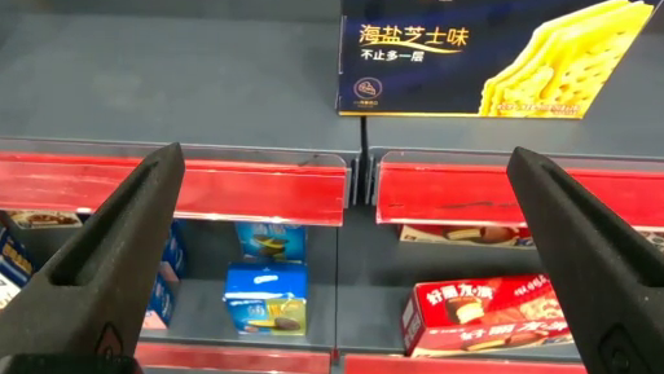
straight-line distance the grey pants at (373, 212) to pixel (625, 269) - Not in view
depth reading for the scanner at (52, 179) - Scanner not found
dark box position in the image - (496, 30)
